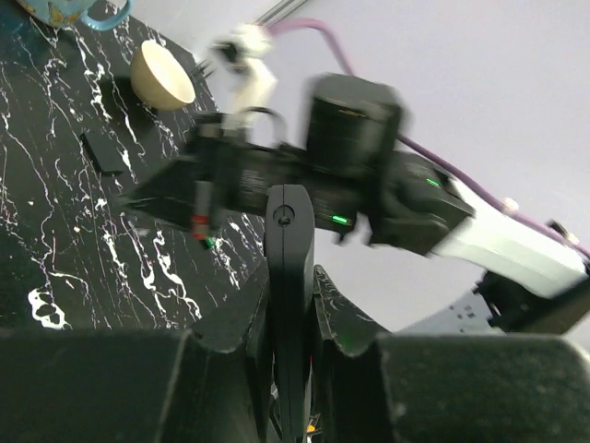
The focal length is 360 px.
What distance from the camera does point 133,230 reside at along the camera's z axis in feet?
1.485

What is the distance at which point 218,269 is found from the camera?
57.6cm

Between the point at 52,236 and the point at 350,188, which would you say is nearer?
the point at 350,188

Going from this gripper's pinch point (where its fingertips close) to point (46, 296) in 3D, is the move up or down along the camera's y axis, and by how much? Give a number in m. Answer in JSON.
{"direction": "down", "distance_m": 0.046}

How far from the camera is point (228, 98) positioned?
95.0cm

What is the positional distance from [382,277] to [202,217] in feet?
2.104

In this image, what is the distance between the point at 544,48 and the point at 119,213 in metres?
0.831

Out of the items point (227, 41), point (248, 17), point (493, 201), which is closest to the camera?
point (227, 41)

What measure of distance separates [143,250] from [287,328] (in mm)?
395

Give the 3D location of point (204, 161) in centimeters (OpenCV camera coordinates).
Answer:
(-7.2, -4.9, 28.1)

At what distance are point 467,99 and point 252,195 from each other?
2.194 ft

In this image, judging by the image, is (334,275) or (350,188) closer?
(350,188)

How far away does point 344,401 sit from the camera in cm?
5.5

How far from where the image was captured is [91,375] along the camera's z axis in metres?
0.031

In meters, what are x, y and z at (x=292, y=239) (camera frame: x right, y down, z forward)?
(-0.001, 0.004, 0.098)

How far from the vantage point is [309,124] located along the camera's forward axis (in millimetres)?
246

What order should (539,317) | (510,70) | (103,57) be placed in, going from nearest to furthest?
(539,317) < (103,57) < (510,70)

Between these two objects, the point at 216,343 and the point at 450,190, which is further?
the point at 450,190

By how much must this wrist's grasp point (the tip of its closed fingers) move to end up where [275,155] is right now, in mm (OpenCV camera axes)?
(-15, -75, 139)

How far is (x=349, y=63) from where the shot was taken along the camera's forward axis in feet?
2.749

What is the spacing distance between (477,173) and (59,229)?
758mm

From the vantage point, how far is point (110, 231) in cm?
42.1

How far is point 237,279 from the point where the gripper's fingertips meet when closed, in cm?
47.7

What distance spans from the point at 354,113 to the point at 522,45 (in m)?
0.708

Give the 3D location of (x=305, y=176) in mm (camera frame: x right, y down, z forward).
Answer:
(7, -37, 280)

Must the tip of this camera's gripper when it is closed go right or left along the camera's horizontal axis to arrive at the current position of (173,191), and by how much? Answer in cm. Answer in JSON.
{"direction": "left", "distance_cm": 10.2}

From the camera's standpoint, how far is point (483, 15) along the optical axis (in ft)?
2.421
